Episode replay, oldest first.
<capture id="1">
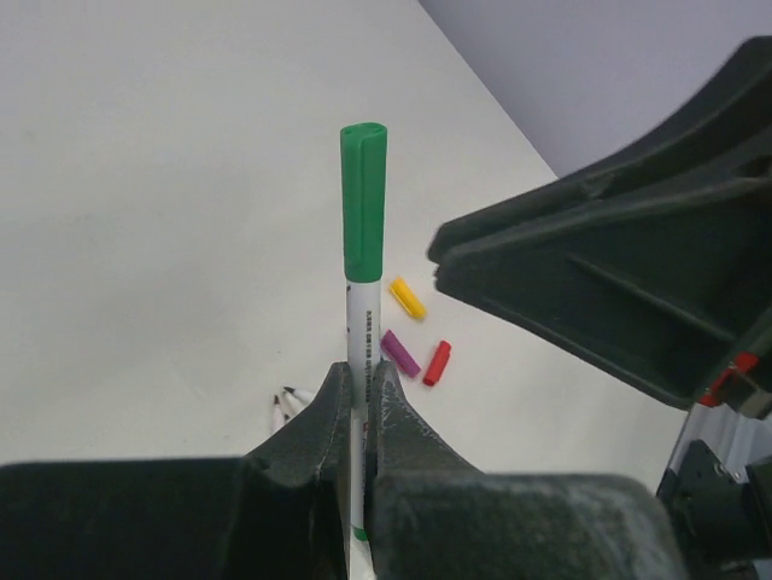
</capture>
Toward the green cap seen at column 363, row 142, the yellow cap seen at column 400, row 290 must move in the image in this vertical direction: up.
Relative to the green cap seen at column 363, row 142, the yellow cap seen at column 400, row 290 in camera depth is farther.
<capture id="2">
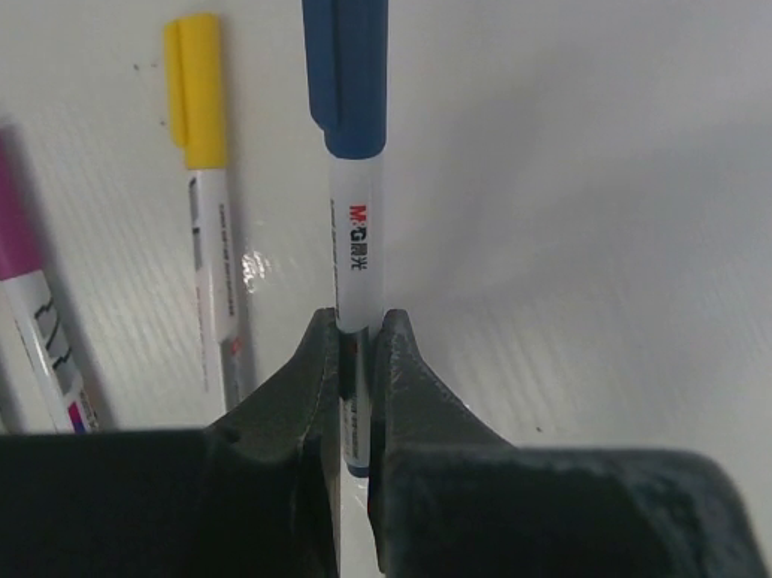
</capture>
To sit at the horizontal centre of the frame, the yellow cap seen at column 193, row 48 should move right.
